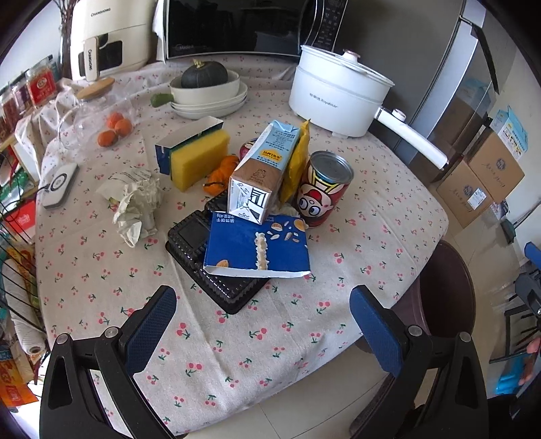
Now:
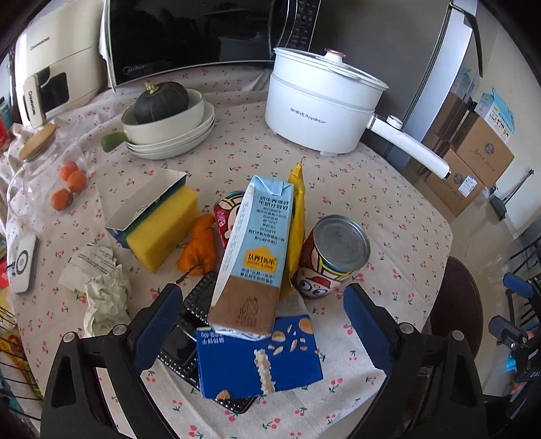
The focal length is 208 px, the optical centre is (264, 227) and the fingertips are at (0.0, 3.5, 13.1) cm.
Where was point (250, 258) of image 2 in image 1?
[264, 152]
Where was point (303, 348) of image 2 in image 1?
[296, 240]
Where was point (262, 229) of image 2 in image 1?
[275, 142]
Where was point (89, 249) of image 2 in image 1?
[131, 169]
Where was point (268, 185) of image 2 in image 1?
[282, 126]
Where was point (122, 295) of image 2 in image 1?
[156, 195]
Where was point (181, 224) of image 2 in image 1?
[214, 154]
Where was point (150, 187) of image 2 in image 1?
[195, 125]
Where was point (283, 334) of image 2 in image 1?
[280, 226]
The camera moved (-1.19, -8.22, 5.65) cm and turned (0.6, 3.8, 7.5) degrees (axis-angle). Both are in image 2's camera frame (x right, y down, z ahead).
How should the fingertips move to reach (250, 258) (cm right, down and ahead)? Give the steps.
In image 1: (264, 152)
Lens distortion: small
Corrected for the turn = (264, 152) rotated by (-0.6, -3.8, -7.5) degrees = (241, 156)
Parallax in y = 156 − 258 = -102 px
Pixels from centre = 156 − 227 = -71 px
Depth = (focal length × move down − pixels from centre × move ahead) / parallax = (208 × (-8.22) − (-71) × 5.65) / (-102) = (-1709.76 − (-401.15)) / (-102) = -1308.61 / (-102) = 12.8 cm
Right of the camera = (x − centre x) × depth / focal length = (250 − 264) × 12.8 / 208 = -0.9 cm
Down from the camera = (y − centre y) × depth / focal length = (258 − 227) × 12.8 / 208 = 1.9 cm
Offset = (right, down, depth) − fingertips = (-0.9, 1.9, 12.8) − (0.0, 3.5, 13.1) = (-0.9, -1.6, -0.3) cm
Between the fingers? maybe
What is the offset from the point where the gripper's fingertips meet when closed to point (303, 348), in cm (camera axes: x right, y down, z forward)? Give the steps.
In image 1: (296, 240)
Lens distortion: too large to triangulate
Estimated depth ≈ 13.9 cm
Right of the camera ≈ 3.0 cm
Down from the camera ≈ 9.3 cm
Offset = (right, down, depth) − fingertips = (3.0, 9.3, 13.9) − (0.0, 3.5, 13.1) = (3.0, 5.8, 0.8) cm
Between the fingers? no
